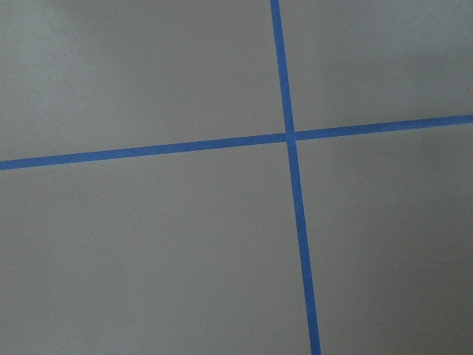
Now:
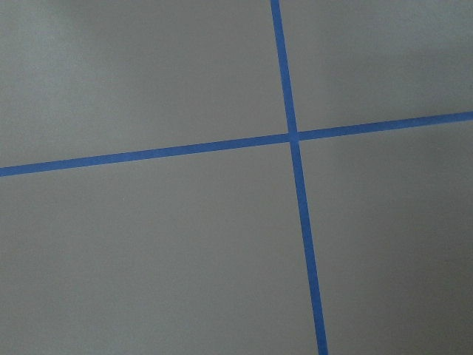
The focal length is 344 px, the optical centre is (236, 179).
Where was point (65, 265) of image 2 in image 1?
[57, 262]
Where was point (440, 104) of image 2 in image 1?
[437, 107]
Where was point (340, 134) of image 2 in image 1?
[337, 135]
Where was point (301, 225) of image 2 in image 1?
[297, 226]
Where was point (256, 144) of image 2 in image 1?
[253, 143]
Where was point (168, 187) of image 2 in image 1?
[162, 185]
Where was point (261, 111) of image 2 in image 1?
[258, 110]
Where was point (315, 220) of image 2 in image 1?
[310, 220]
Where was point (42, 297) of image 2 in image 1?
[33, 295]
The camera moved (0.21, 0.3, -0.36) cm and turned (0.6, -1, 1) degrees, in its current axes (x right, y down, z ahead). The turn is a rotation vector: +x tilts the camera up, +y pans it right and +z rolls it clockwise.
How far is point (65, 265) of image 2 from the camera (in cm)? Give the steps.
Match in image 1: (57, 262)
Lens distortion: small
With the camera's turn undone = (57, 262) rotated by (-0.6, 1, -1) degrees = (66, 268)
Shift in y = 268 − 265 = 3 px, too small to triangulate
Estimated depth ≈ 37.7 cm
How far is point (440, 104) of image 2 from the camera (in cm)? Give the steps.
Match in image 1: (437, 107)
Lens distortion: small
With the camera's turn undone = (437, 107) rotated by (-0.6, 1, -1) degrees = (443, 106)
Shift in x = 443 − 440 = 3 px, too small to triangulate
Estimated depth ≈ 38.3 cm
